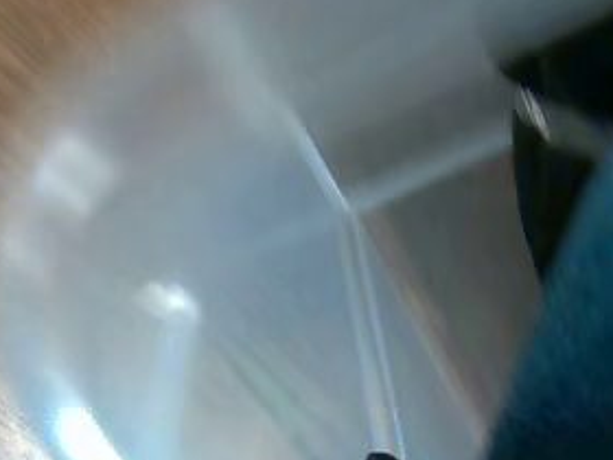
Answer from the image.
Query: which one closer to camera, pixel <478, 141> or pixel <108, 399>?
1) pixel <478, 141>
2) pixel <108, 399>
Result: 1
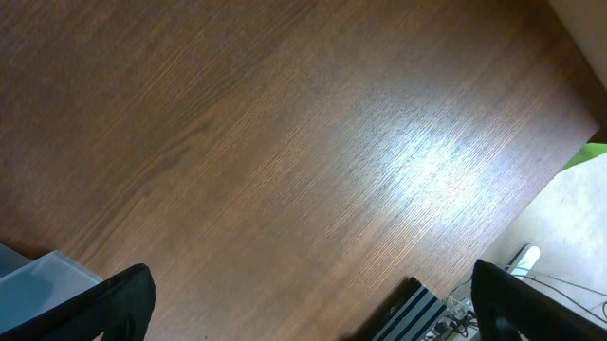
Query: which one closer to camera, pixel <571, 278> or pixel <213, 40>?
1) pixel <571, 278>
2) pixel <213, 40>
Result: 2
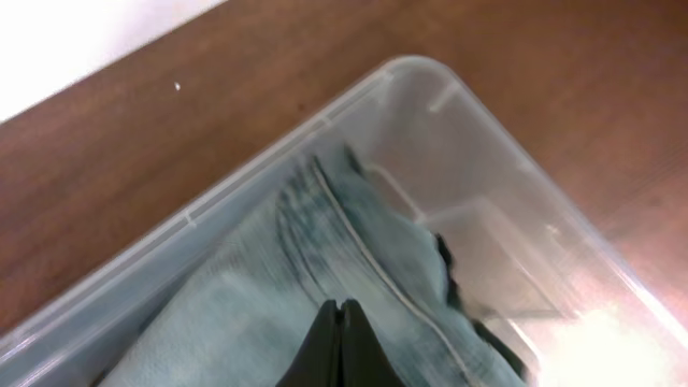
Query: which one closer to camera, pixel <529, 211> or pixel <45, 299>?
1) pixel <529, 211>
2) pixel <45, 299>
Result: 2
